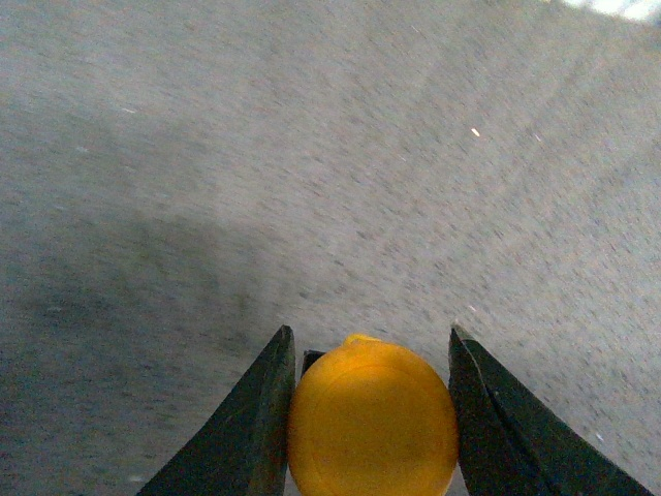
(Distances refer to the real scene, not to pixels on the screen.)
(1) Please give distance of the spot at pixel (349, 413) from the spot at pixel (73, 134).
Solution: Roughly 265 mm.
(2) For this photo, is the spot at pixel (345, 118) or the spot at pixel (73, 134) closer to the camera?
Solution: The spot at pixel (73, 134), I think.
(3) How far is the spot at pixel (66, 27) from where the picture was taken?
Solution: Maybe 298 mm.
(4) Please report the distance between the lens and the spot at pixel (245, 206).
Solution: 260 mm, roughly.
